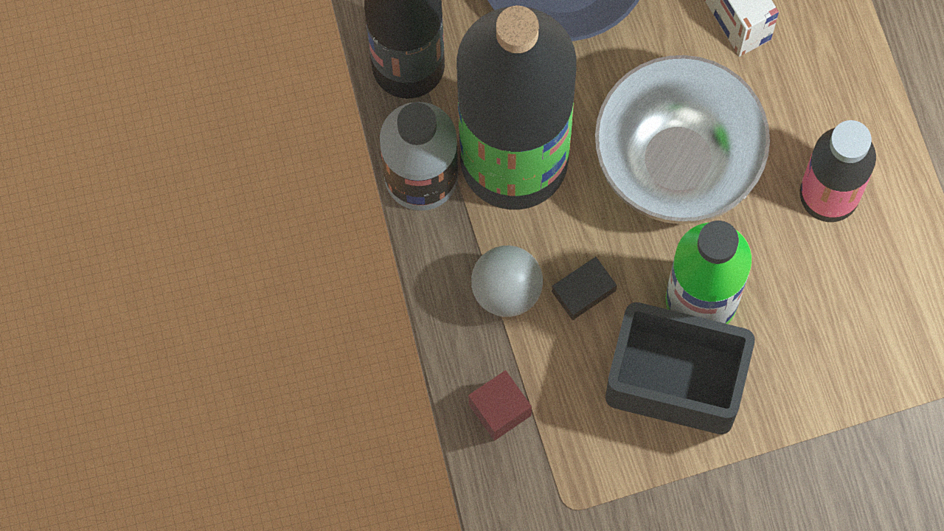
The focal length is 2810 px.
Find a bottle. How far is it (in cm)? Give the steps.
Position in the image: (709, 272)
Opposite edges: (673, 259), (747, 278)
Size in the image = sqrt((747 - 673)**2 + (278 - 259)**2) = 76 px
True size ~ 5.7 cm
Depth = focal length * true size / size in the image = 2810 * 5.7 / 76 = 210.8 cm
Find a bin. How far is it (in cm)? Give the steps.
Position in the image: (679, 368)
Opposite edges: (615, 352), (744, 384)
Size in the image = sqrt((744 - 615)**2 + (384 - 352)**2) = 133 px
True size ~ 10.2 cm
Depth = focal length * true size / size in the image = 2810 * 10.2 / 133 = 215.5 cm
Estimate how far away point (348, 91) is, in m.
3.215
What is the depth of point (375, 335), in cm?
313.9
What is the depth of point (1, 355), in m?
3.136
